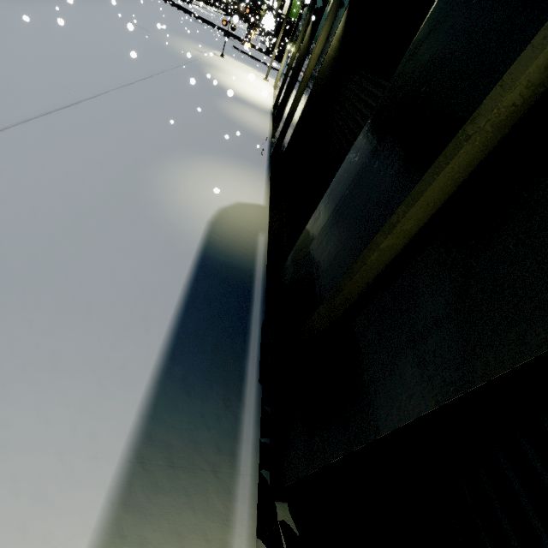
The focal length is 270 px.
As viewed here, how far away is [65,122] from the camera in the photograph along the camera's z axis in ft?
18.9

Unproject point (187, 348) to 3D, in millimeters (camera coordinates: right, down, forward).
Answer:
(-1037, 903, 3303)

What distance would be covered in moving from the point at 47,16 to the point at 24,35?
408 centimetres

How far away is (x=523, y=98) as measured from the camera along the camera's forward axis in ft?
4.42

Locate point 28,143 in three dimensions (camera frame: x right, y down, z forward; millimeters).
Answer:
(-4302, -2290, 4805)

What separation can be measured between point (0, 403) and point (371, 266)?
10.6ft

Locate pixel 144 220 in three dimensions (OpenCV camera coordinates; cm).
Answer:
(-217, -89, 458)

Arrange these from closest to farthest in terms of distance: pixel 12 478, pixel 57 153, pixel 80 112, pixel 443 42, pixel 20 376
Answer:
pixel 443 42 < pixel 12 478 < pixel 20 376 < pixel 57 153 < pixel 80 112

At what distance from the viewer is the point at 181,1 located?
5556 cm

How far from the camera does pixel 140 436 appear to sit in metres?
2.51

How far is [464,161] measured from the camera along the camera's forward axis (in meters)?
1.55

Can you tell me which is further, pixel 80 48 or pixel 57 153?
pixel 80 48

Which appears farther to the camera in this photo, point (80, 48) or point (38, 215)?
point (80, 48)

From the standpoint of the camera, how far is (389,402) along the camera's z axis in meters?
1.65

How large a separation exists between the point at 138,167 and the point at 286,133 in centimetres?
505

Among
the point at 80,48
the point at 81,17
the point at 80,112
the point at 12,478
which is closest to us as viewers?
the point at 12,478

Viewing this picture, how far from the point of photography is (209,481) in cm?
248

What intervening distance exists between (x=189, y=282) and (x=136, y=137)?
15.5 feet

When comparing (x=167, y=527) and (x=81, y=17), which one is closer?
(x=167, y=527)

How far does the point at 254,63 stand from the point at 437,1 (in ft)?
112

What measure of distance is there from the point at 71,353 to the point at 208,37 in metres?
38.5

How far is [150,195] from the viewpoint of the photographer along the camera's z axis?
5.14 meters

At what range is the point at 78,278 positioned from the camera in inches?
133
